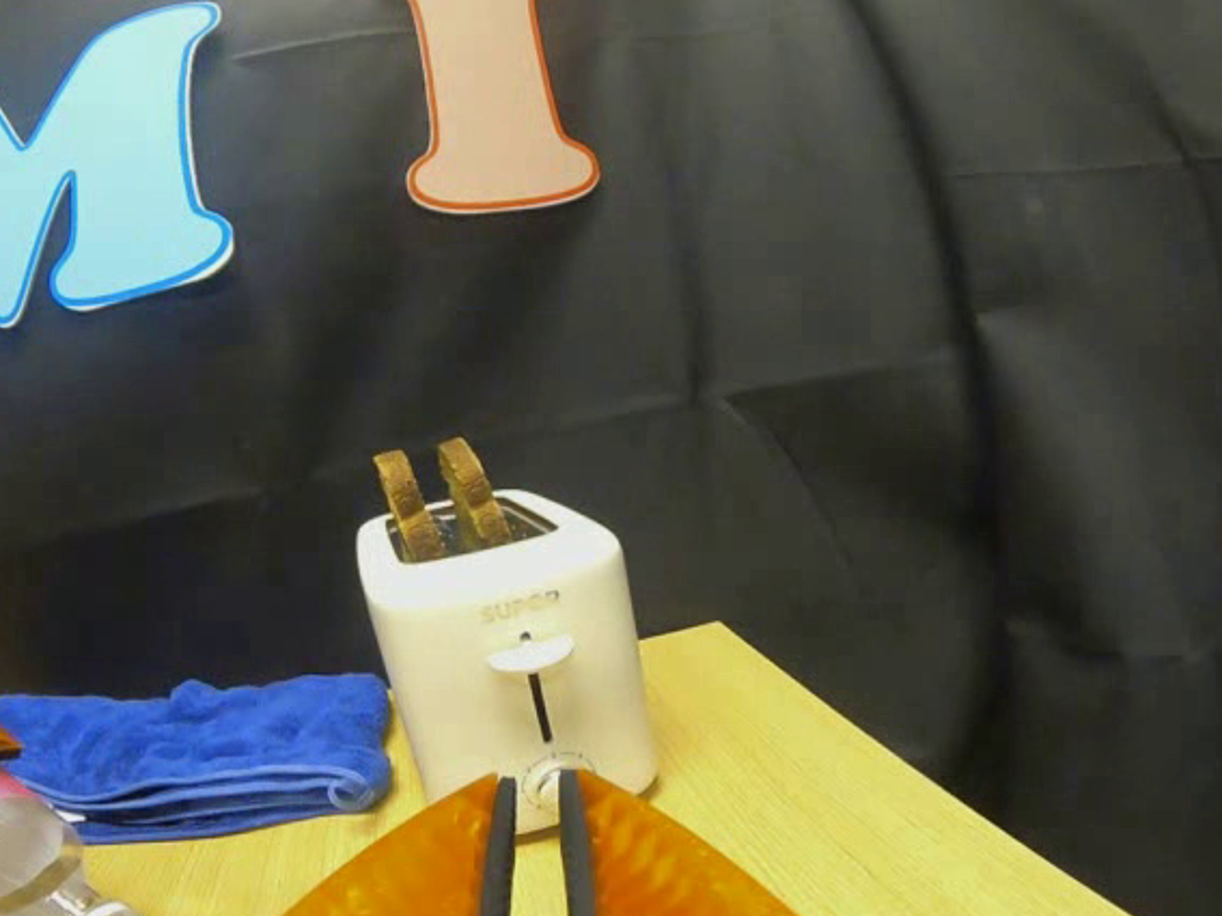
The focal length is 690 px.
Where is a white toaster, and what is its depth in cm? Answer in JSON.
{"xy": [501, 619], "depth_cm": 28.9}
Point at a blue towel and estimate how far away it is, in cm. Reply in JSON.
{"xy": [195, 764], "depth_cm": 37.1}
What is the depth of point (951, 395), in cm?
46.2
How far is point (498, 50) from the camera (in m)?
0.482
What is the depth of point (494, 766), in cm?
30.0
